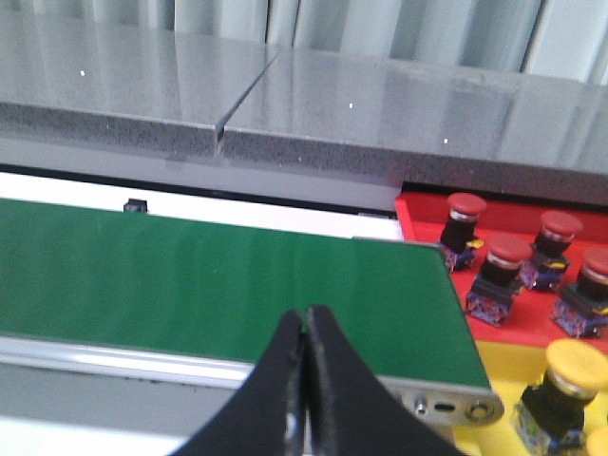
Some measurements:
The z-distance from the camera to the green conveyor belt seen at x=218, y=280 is 326 millimeters.
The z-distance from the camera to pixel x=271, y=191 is 583 millimeters.
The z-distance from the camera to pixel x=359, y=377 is 80 millimeters.
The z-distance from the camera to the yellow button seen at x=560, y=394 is 282 millimeters.
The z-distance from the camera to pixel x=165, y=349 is 267 millimeters.
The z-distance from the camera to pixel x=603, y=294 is 388 millimeters.
